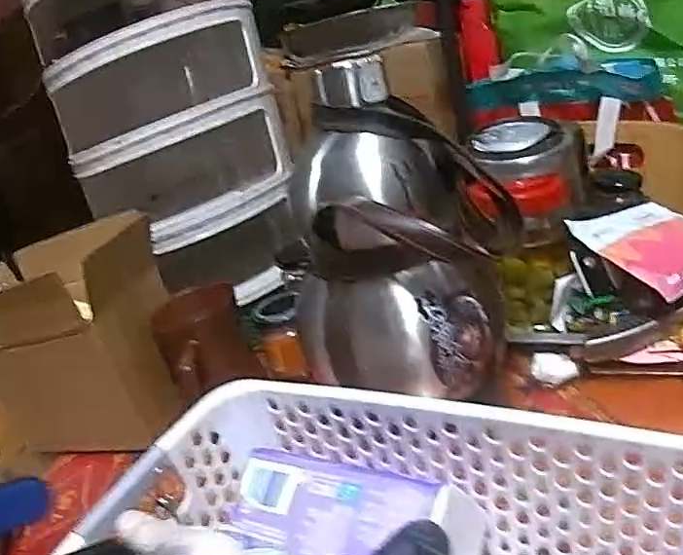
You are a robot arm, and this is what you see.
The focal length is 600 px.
Which object lies further away from the lens, the surface at (666, 94) or the surface at (576, 533)? Answer in a sentence. Comparing the surface at (576, 533) and the surface at (666, 94), the more distant object is the surface at (666, 94).
Give the 3D distance separating the surface at (125, 271) and the surface at (638, 93). Answer in a sentence. The Euclidean distance from the surface at (125, 271) to the surface at (638, 93) measures 77.3 centimetres.
Camera distance of the surface at (125, 271)? Answer in a sentence. The surface at (125, 271) is at a depth of 52.3 centimetres.
Give me the range from the camera to the surface at (108, 165). Answer in a sentence. Looking through the camera, the surface at (108, 165) is about 56.6 centimetres away.
What is the depth value of the surface at (103, 430)? Answer in a sentence. The depth at the surface at (103, 430) is 54.4 centimetres.
